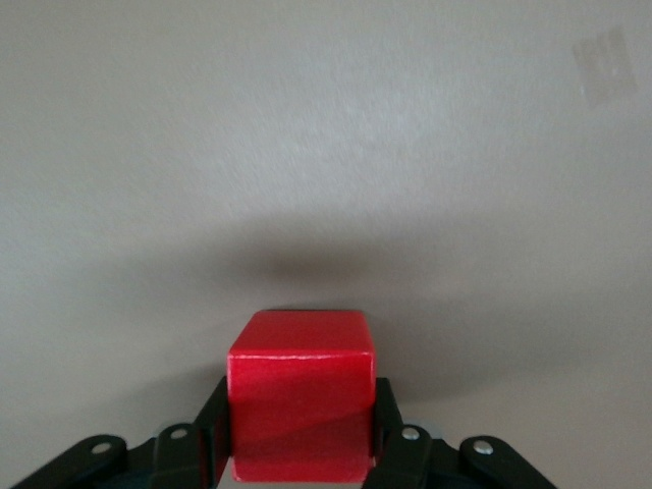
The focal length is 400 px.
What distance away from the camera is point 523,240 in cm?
17.5

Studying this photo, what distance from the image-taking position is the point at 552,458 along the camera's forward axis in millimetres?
188

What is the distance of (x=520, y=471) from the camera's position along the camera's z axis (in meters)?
0.10

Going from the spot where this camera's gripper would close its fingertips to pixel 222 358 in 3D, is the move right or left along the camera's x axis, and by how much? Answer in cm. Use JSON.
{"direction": "left", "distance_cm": 3.8}

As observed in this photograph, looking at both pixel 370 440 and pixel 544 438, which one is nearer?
pixel 370 440

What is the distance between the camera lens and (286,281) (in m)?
0.18

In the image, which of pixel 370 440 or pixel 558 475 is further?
pixel 558 475

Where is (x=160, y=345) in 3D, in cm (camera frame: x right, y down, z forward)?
(-7.6, 4.4, 17.8)

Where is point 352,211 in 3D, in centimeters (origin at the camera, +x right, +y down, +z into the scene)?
(1.0, -1.6, 17.3)

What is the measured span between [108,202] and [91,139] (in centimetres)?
2.7

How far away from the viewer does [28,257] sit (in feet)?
0.57

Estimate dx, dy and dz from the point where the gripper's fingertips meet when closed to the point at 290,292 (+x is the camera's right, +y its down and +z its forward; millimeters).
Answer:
(-7, -43, 12)

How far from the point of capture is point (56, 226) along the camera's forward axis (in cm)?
17.1

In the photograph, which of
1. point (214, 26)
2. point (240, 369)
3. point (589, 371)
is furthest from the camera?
point (589, 371)

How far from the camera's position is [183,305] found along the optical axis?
17.6 centimetres

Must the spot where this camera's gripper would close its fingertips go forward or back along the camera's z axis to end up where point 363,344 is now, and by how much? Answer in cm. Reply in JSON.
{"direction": "back", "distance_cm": 2.3}

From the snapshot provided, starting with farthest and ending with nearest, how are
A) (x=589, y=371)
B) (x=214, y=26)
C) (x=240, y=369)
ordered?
(x=589, y=371) → (x=214, y=26) → (x=240, y=369)

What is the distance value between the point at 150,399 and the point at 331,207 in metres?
0.12

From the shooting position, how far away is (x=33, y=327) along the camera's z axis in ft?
0.58

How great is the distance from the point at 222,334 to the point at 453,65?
154 mm

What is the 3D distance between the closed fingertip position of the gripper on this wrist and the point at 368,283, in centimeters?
5.6

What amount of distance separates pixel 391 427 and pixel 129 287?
12.6 centimetres

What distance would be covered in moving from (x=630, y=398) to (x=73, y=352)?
0.26m

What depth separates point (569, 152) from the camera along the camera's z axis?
171 mm

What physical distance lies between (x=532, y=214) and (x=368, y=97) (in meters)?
0.09

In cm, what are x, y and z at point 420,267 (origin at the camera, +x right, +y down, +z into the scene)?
(4.1, 0.8, 17.6)

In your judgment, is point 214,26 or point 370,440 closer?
point 370,440
